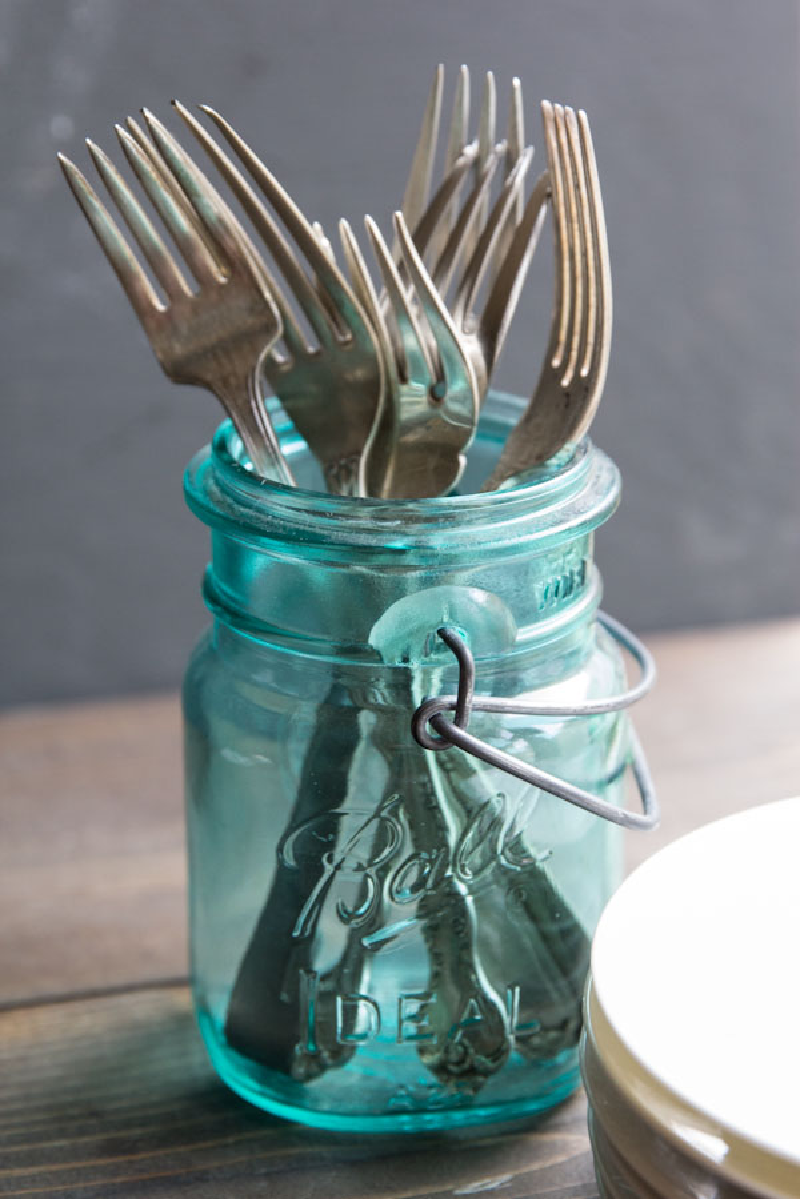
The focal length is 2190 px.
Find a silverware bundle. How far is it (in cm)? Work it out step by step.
Pixel: (382, 442)
Edges: (438, 75), (454, 1090)
Apparent size = sqrt((454 - 438)**2 + (1090 - 75)**2) = 1015 px
True size ~ 19.3 cm
Distance = focal length * true size / apparent size = 2190 * 19.3 / 1015 = 41.6 cm
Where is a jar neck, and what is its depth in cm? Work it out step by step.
Pixel: (402, 561)
Edges: (214, 561), (590, 561)
Apparent size = 590 - 214 = 376 px
True size ~ 6.9 cm
Distance = focal length * true size / apparent size = 2190 * 6.9 / 376 = 40.2 cm
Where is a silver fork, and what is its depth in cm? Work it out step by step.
Pixel: (331, 312)
Edges: (206, 107), (363, 493)
Apparent size = sqrt((363 - 206)**2 + (493 - 107)**2) = 417 px
True size ~ 8.0 cm
Distance = focal length * true size / apparent size = 2190 * 8.0 / 417 = 42.0 cm
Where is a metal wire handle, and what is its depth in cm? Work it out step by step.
Pixel: (534, 709)
Edges: (424, 701), (643, 757)
Apparent size = sqrt((643 - 424)**2 + (757 - 701)**2) = 226 px
True size ~ 4.0 cm
Distance = focal length * true size / apparent size = 2190 * 4.0 / 226 = 38.8 cm
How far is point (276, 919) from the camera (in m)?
0.418
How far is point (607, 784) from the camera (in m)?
0.435
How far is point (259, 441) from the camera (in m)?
0.416
